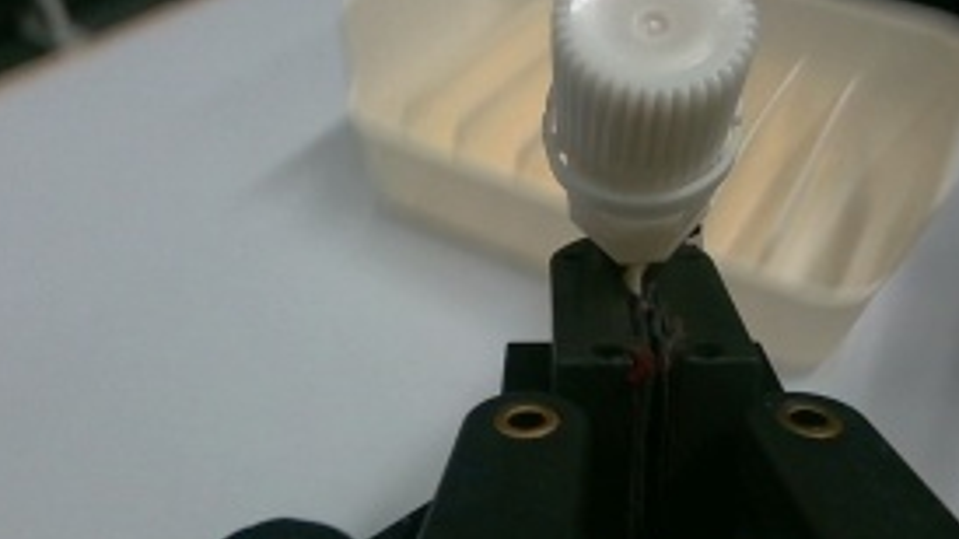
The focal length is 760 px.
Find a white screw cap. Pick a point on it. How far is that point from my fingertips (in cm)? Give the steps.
Where the fingertips would meet: at (618, 327), depth ~ 11.4 cm
White screw cap: at (652, 64), depth ~ 7.9 cm
Ahead = object depth - fingertip depth = 7.9 - 11.4 = -3.5 cm
Right of the fingertips ~ 0.1 cm
Down from the fingertips ~ -3.0 cm
Straight-line distance = sqrt(ahead**2 + right**2 + down**2) = sqrt((-3.5)**2 + 0.1**2 + (-3.0)**2) = 4.6 cm
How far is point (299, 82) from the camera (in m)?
0.43
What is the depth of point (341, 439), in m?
0.26
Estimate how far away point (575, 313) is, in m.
0.09
